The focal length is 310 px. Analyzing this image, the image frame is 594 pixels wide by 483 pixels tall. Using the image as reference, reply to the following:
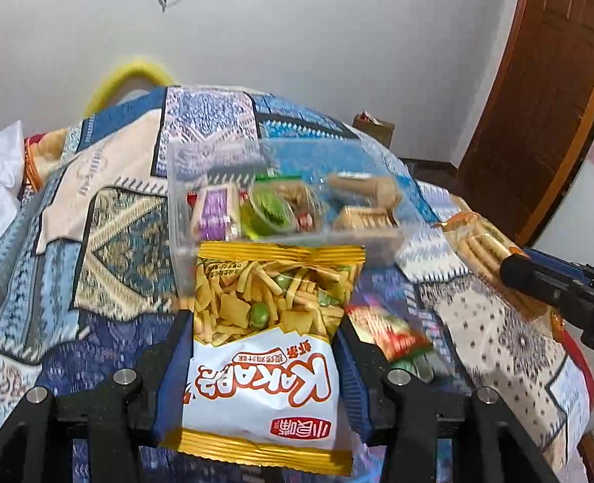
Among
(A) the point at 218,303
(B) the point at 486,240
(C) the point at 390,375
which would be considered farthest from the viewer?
(B) the point at 486,240

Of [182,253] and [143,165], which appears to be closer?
[182,253]

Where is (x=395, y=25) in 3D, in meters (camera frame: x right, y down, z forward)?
(0.543, -1.098, 1.276)

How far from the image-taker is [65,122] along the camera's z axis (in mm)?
1032

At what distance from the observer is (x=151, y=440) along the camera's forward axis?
0.190 feet

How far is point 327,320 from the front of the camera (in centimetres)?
10.5

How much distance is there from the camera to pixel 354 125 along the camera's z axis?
4.470 ft

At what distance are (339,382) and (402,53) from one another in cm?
178.2

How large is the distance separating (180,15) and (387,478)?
1.392 metres

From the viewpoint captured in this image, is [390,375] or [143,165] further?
[143,165]

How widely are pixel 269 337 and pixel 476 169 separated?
7.644 ft

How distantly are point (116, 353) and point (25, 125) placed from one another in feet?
4.627

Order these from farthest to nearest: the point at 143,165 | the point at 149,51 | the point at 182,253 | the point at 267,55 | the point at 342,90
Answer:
1. the point at 342,90
2. the point at 267,55
3. the point at 149,51
4. the point at 143,165
5. the point at 182,253

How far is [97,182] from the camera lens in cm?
34.8

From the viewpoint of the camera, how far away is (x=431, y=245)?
39.4 centimetres

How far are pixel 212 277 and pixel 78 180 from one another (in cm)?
38.0

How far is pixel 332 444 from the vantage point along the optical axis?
0.275 ft

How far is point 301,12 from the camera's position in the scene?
1.113 meters

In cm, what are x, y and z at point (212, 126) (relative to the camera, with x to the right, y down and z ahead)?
(-13.7, -19.1, 48.0)

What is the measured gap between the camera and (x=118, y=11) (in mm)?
824

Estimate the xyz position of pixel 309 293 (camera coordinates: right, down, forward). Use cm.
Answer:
(0.5, 1.8, 10.8)

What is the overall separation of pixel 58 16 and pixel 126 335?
52.00 inches

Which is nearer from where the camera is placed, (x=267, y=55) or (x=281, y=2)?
(x=281, y=2)
